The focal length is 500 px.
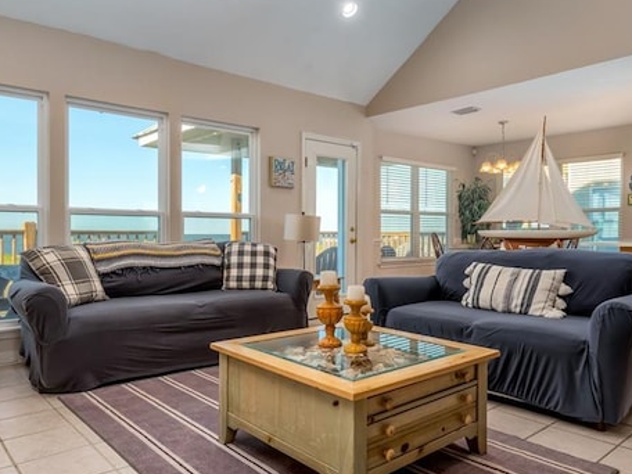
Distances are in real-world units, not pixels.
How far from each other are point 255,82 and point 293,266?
1.93 meters

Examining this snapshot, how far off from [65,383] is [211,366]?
0.96m

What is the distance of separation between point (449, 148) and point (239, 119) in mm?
4153

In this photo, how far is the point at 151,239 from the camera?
4.38m

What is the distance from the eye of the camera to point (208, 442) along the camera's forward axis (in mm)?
2195

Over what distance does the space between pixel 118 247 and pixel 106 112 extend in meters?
1.20

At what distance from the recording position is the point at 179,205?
443 centimetres

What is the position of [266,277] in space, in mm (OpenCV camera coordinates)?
(-417, 342, 4139)

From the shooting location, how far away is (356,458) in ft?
5.29

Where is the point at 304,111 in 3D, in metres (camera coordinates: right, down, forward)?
(-0.13, -1.36, 5.39)

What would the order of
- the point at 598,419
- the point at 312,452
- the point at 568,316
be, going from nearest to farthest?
the point at 312,452
the point at 598,419
the point at 568,316

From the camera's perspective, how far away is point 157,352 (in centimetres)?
320

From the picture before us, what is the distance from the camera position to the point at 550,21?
450cm

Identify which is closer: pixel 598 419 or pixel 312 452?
pixel 312 452

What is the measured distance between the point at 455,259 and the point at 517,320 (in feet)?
3.22

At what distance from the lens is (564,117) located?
20.2ft

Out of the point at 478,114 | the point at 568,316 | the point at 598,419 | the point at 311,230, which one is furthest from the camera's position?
the point at 478,114

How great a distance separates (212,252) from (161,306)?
0.96m

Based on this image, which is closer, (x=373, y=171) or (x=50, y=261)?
(x=50, y=261)

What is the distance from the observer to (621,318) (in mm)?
2273

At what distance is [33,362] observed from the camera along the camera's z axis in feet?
9.53

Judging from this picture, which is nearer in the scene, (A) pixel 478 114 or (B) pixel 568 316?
(B) pixel 568 316

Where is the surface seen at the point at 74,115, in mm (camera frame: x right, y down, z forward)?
(-1937, -970, 3892)
